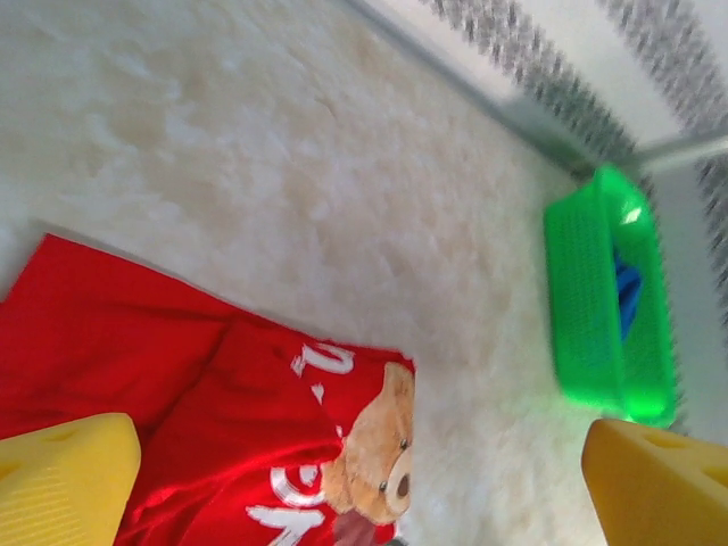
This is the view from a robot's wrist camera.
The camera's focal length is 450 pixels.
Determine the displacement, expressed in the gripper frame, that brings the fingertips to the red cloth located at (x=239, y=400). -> 72 millimeters left, 114 millimeters down and 139 millimeters forward
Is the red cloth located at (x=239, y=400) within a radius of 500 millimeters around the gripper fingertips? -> yes
